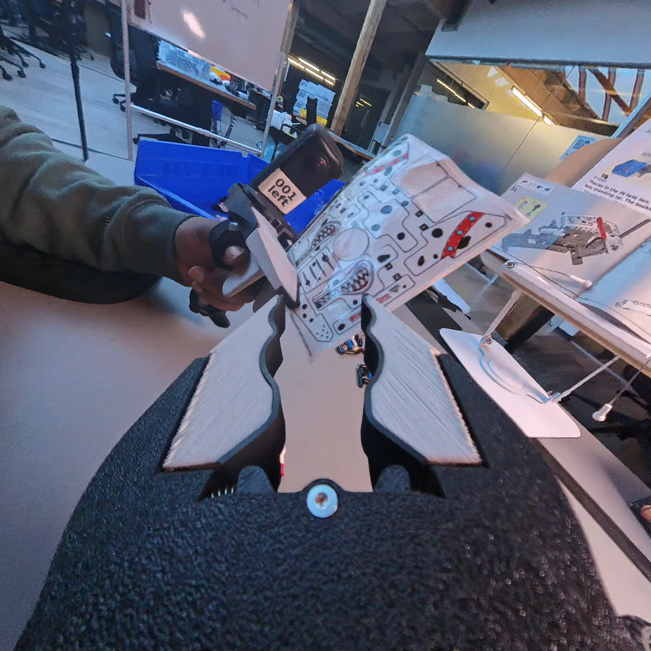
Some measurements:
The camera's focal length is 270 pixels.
**Quick one: depth of the sticker sheet located at (388, 233)? In cm, please. A rough figure will do. Use a full sentence.**
The camera sees the sticker sheet located at (388, 233) at a depth of 15 cm.

**Quick one: depth of pixel (193, 89)? In cm, please. A rough figure will do. Use a full sentence.**
The camera sees pixel (193, 89) at a depth of 242 cm.

**Quick one: depth of pixel (158, 533)? In cm, please. A rough figure will do. Use a full sentence.**
The camera sees pixel (158, 533) at a depth of 5 cm.

